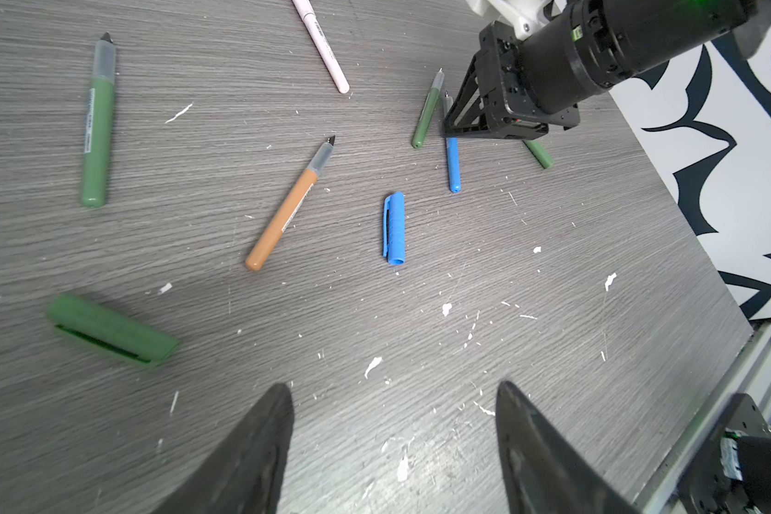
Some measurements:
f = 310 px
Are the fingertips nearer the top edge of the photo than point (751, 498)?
yes

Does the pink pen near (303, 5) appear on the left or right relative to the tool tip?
left

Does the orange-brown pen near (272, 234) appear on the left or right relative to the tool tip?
left

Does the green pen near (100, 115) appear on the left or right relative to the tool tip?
left

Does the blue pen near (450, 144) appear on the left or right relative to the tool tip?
right

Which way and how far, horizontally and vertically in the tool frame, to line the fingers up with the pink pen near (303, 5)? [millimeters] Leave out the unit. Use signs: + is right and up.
[-81, 132]

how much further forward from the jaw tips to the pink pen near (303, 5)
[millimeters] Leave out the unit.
296

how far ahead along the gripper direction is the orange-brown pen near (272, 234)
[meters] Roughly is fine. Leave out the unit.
0.12

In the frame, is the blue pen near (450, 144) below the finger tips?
no

